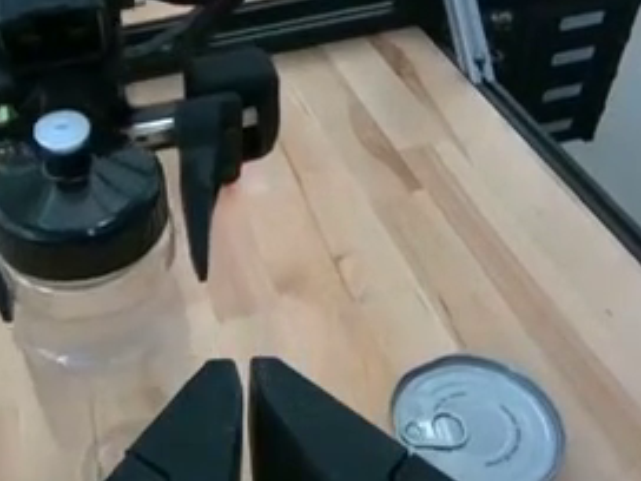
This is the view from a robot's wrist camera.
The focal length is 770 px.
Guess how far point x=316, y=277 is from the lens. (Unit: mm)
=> 516 mm
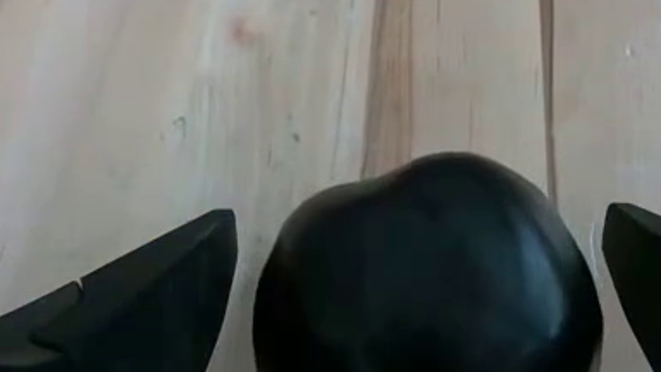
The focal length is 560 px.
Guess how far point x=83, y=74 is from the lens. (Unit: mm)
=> 146 mm
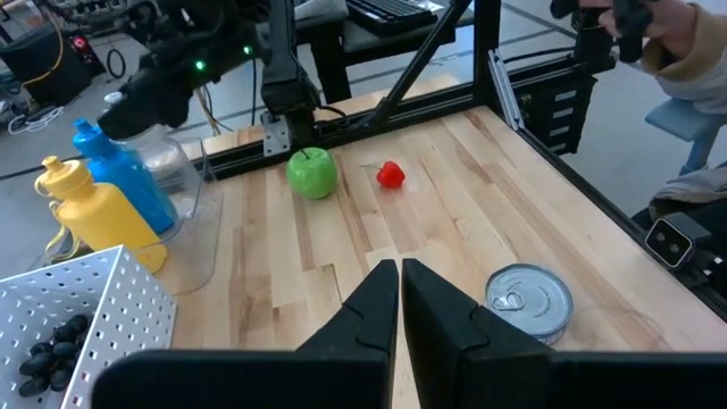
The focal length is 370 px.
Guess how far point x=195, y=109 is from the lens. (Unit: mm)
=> 3107 mm
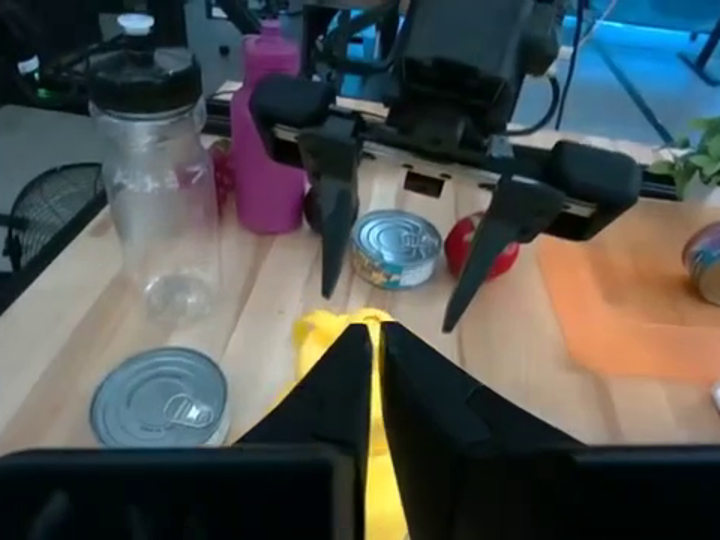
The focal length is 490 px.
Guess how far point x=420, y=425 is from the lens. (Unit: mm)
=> 74 mm
